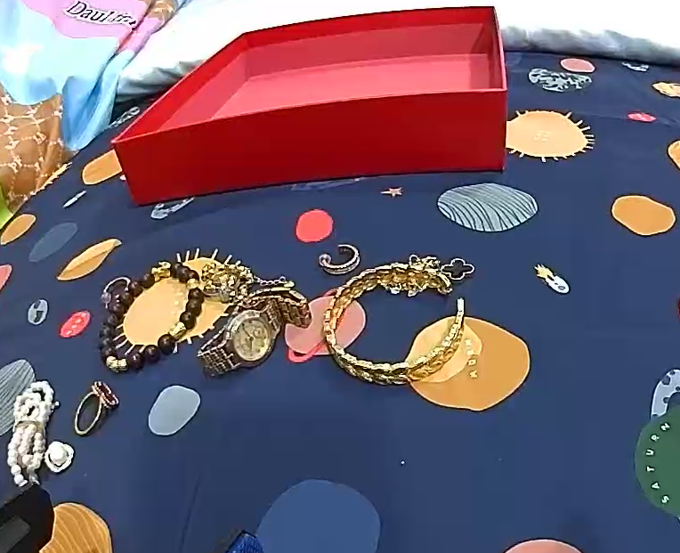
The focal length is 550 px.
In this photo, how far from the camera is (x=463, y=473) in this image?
0.165m

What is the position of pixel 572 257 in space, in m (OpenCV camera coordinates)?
(0.104, -0.011, 0.235)

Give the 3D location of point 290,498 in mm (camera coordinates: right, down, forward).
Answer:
(-19, 71, 173)

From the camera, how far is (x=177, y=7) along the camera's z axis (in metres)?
0.782

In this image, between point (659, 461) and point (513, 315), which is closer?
point (659, 461)

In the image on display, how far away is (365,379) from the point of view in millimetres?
205

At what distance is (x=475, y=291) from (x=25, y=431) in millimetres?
206

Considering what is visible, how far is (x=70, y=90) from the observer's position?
1.687ft

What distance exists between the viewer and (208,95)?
0.452m

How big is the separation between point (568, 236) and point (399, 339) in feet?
0.328

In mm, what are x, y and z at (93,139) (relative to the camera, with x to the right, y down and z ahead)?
(-267, -151, 534)

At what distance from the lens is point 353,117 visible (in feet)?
0.962

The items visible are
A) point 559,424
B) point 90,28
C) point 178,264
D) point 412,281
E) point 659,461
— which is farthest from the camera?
point 90,28

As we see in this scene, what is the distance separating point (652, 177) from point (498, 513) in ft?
0.743

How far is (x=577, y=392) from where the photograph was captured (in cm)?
17.9

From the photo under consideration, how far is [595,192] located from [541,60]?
0.791 ft

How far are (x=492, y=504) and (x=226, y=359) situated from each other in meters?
0.118

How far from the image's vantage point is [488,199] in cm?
27.8

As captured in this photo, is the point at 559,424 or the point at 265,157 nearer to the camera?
the point at 559,424

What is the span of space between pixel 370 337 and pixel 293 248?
0.077 metres

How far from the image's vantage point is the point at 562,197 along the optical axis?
273mm

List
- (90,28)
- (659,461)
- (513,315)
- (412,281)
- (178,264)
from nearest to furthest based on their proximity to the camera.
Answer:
1. (659,461)
2. (513,315)
3. (412,281)
4. (178,264)
5. (90,28)
